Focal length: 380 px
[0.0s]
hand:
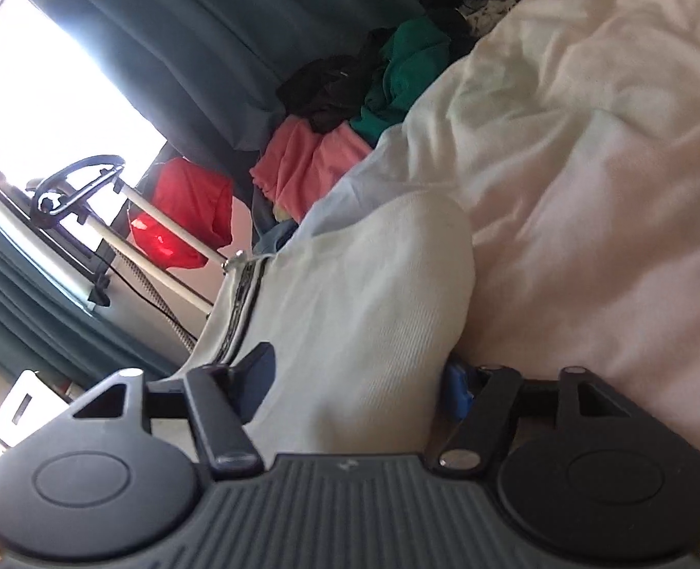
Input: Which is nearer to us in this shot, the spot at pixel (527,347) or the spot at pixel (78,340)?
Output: The spot at pixel (527,347)
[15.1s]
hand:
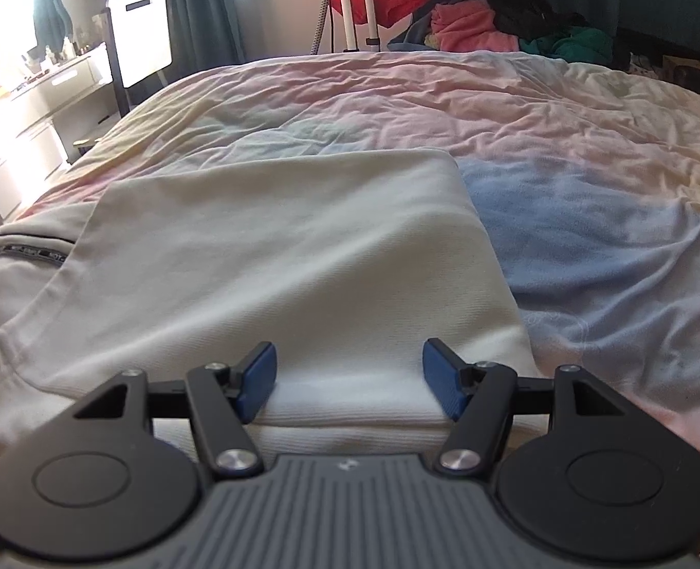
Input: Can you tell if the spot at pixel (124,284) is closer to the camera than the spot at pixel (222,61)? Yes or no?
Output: Yes
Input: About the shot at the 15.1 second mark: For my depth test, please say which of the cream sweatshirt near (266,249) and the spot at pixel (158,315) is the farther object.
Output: The cream sweatshirt near (266,249)
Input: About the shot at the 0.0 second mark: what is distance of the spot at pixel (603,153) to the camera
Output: 14.2 cm
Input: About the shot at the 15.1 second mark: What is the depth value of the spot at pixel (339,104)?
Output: 46.7 cm
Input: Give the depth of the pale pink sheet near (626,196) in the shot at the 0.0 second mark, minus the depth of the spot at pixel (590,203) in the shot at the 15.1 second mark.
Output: -15.6 cm
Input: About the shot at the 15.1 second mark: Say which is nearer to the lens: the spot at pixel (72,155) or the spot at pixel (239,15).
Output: The spot at pixel (72,155)
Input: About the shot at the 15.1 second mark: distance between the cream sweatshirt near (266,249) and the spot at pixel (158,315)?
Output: 7.6 cm
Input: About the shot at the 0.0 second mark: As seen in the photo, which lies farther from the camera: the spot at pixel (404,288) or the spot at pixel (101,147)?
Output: The spot at pixel (101,147)
